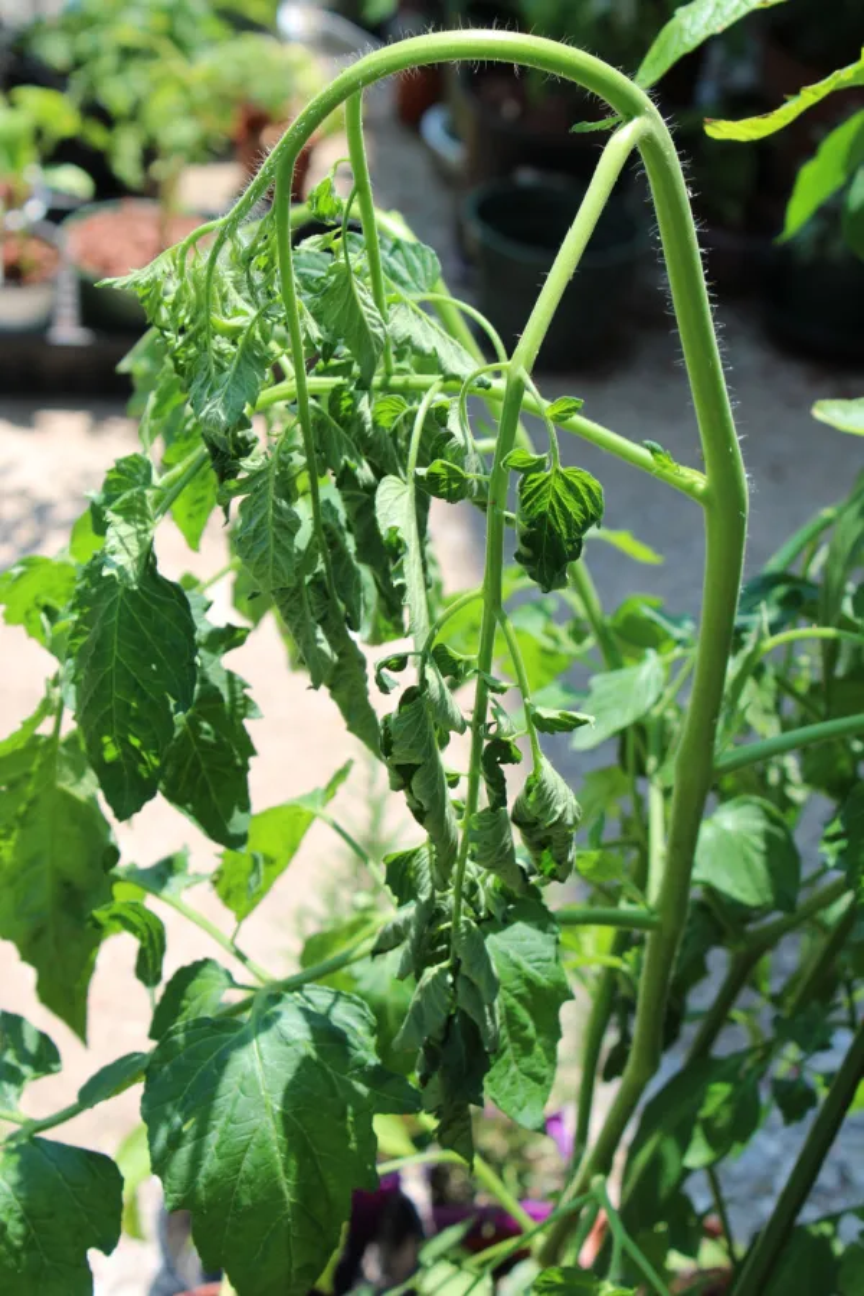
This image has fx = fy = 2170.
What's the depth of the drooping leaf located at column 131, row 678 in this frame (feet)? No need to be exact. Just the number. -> 3
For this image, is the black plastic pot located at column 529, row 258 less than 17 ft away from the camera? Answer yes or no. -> Yes.
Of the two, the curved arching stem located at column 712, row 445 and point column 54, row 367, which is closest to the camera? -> curved arching stem located at column 712, row 445
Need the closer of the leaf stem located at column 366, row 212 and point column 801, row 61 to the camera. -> leaf stem located at column 366, row 212
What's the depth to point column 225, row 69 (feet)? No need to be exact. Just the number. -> 10
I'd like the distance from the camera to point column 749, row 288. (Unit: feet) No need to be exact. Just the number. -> 11
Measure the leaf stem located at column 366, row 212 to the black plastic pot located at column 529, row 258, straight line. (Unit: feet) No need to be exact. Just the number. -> 7
